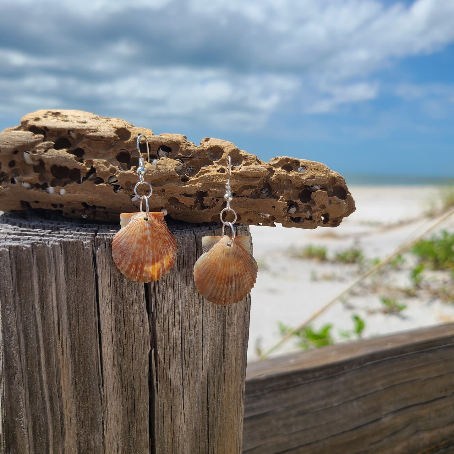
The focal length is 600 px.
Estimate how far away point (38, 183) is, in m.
0.239
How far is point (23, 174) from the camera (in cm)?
24.1
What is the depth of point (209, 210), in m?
0.234
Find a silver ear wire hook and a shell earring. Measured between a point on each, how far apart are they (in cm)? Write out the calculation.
Silver ear wire hook: at (229, 200), depth: about 22.3 cm
Shell earring: at (225, 260), depth: about 21.8 cm
Offset in the image plane: about 2.2 cm
Depth offset = 22.3 - 21.8 = 0.5 cm
Total distance = sqrt(offset in the image plane^2 + depth offset^2) = sqrt(2.2^2 + 0.5^2) = 2.3 cm
